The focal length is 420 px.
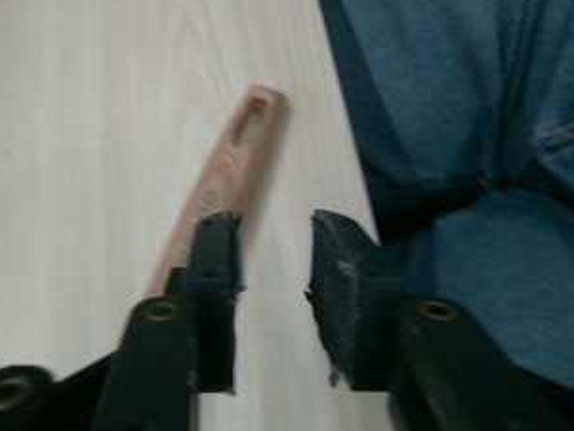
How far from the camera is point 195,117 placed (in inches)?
8.66

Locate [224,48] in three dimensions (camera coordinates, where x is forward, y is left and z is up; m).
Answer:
(0.227, 0.035, 0.093)

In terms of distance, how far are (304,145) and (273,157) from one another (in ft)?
0.053

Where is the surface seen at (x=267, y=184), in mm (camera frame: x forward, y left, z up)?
(205, 10, 16)

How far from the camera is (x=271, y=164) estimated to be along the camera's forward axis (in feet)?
0.680

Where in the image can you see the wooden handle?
(222, 182)

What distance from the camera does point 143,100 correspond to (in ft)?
0.753

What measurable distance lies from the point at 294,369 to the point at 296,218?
0.067 meters

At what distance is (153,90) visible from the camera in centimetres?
23.0

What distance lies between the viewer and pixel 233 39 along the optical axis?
22.8 centimetres

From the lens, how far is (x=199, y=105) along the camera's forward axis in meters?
0.221

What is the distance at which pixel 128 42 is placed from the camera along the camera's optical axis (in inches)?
9.53

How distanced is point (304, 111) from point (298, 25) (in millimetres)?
52

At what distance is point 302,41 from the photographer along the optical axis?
223 mm

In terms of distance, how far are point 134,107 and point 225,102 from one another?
56 mm
